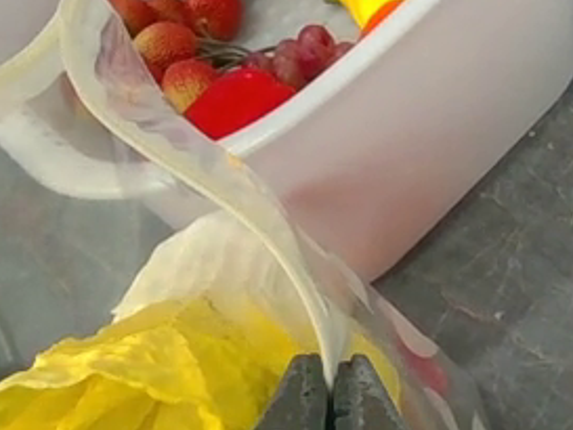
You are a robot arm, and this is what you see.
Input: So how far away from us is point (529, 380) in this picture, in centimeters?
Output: 38.1 cm
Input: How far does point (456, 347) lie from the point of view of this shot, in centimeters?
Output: 40.6 cm
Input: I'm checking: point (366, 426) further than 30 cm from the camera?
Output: no
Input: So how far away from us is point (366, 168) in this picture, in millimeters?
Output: 377 mm
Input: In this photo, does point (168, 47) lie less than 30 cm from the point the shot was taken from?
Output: no
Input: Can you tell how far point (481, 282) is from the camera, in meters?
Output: 0.420 m
